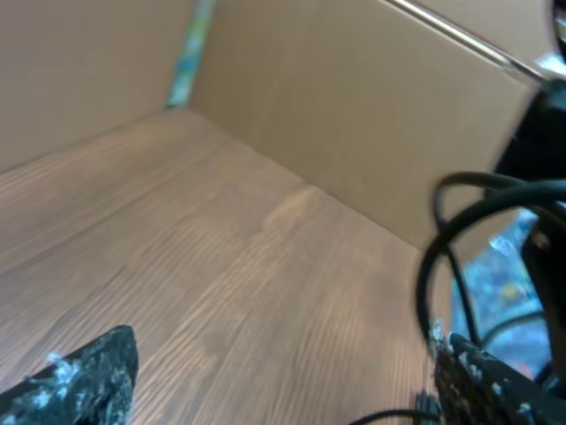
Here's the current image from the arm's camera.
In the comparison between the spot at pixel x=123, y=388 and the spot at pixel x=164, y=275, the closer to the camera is the spot at pixel x=123, y=388.
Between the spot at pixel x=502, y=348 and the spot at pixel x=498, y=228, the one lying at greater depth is the spot at pixel x=502, y=348.
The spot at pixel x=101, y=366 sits 3.1 inches from the camera.
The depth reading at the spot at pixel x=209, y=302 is 23.0 inches.
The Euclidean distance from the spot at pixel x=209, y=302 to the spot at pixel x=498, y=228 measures 26.1 inches.
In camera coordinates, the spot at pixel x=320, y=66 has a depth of 32.4 inches.
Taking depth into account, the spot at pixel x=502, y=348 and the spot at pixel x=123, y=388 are 44.9 inches apart.
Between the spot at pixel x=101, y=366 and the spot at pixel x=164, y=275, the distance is 21.0 inches.
